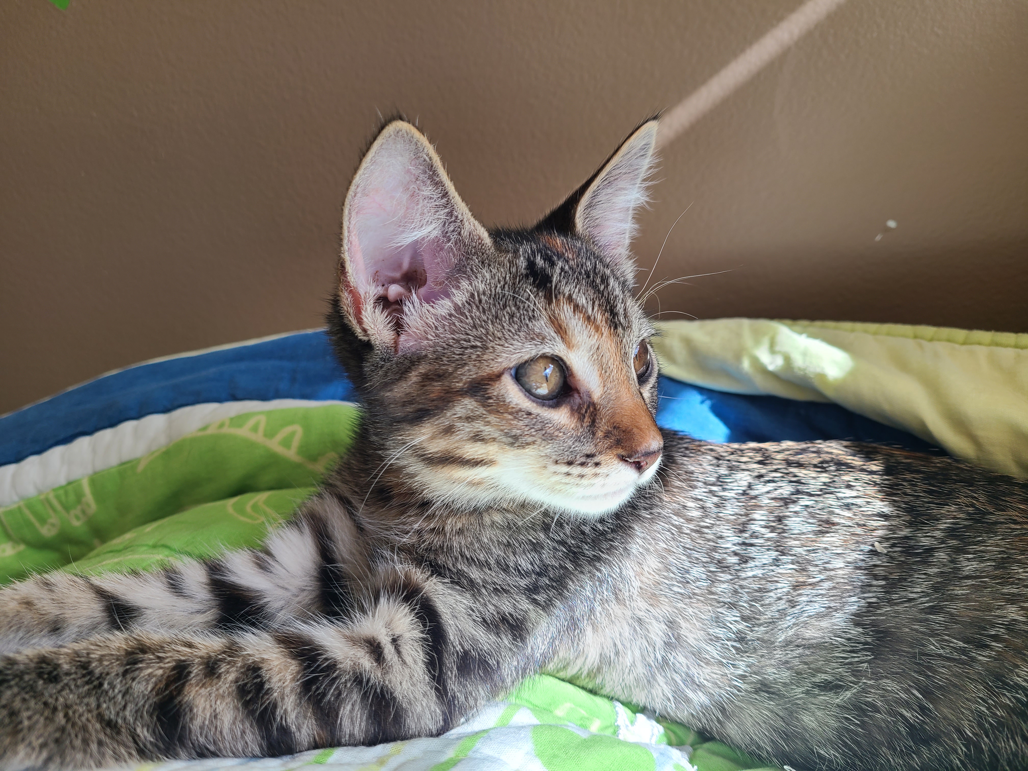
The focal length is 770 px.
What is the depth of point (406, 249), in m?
0.231
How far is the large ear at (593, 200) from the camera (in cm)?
27.7
